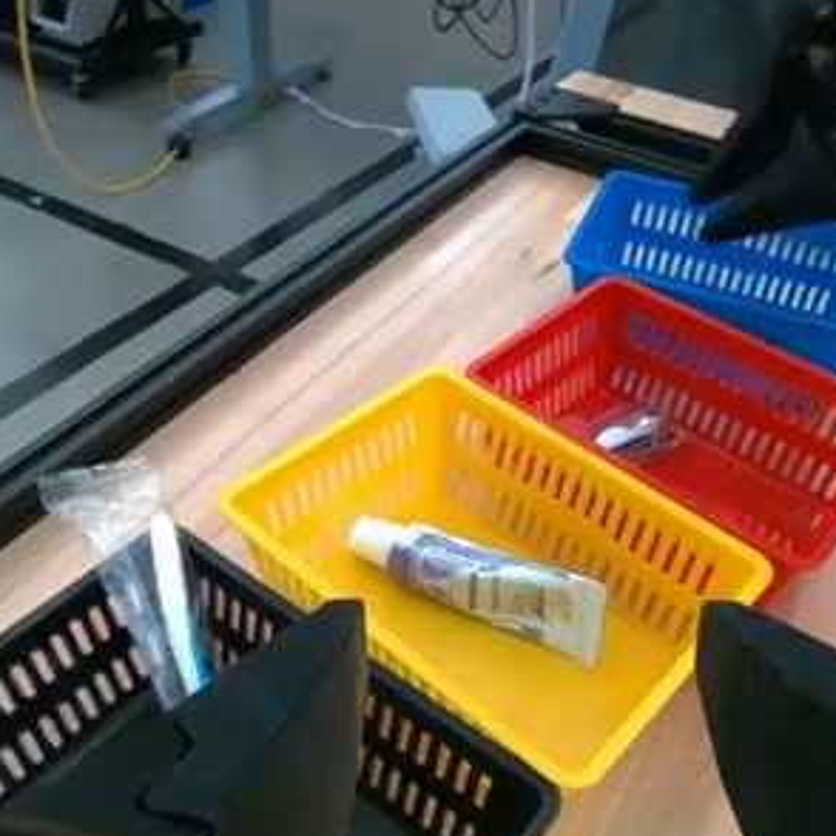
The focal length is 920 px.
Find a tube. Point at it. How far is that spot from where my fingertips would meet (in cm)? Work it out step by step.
Where the fingertips would meet: at (539, 649), depth ≈ 11.0 cm
Tube: at (533, 598), depth ≈ 32.6 cm
Ahead = object depth - fingertip depth = 32.6 - 11.0 = 21.6 cm
Right of the fingertips ≈ 1.8 cm
Down from the fingertips ≈ 2.0 cm
Total distance = √(ahead² + right² + down²) = √(21.6² + 1.8² + 2.0²) = 21.8 cm
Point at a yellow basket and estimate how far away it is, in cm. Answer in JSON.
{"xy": [442, 462], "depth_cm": 37.8}
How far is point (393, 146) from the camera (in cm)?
264.9
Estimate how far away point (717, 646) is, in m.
0.100
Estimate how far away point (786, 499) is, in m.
0.404
